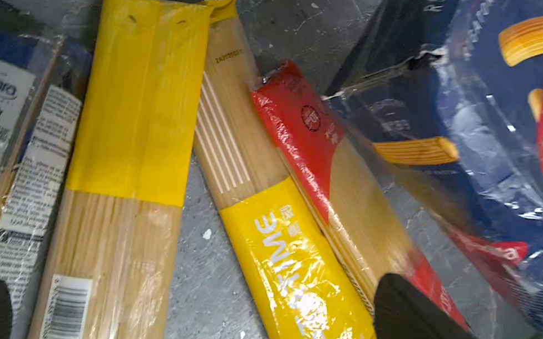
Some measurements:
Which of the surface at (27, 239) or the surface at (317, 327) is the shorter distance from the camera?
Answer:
The surface at (27, 239).
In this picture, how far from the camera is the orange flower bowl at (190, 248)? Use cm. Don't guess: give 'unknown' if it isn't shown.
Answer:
unknown
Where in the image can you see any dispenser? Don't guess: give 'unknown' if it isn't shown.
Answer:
unknown
